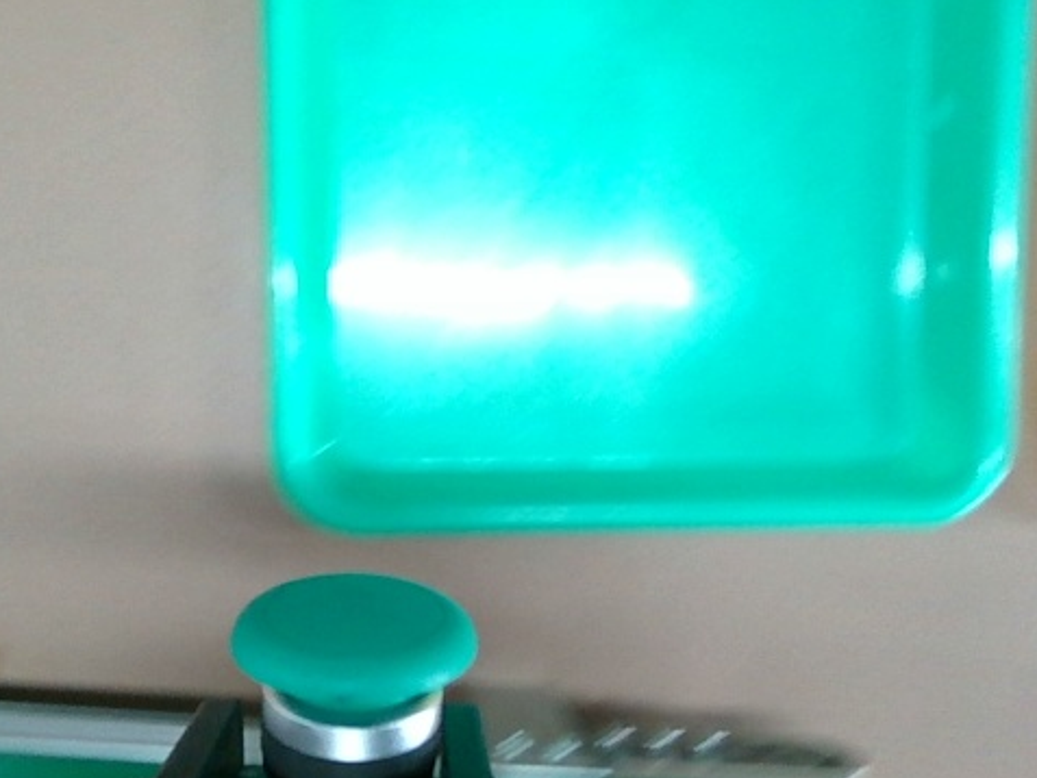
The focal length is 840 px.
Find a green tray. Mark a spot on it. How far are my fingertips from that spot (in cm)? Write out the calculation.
Where the fingertips would meet: pixel (343, 752), depth ≈ 16.4 cm
Green tray: pixel (644, 227), depth ≈ 30.2 cm
Ahead = object depth - fingertip depth = 30.2 - 16.4 = 13.8 cm
Right of the fingertips ≈ 9.9 cm
Down from the fingertips ≈ -13.9 cm
Distance = √(ahead² + right² + down²) = √(13.8² + 9.9² + (-13.9)²) = 21.9 cm
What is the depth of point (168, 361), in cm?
30.7
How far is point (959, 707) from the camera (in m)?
0.315
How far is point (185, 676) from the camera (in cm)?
31.6
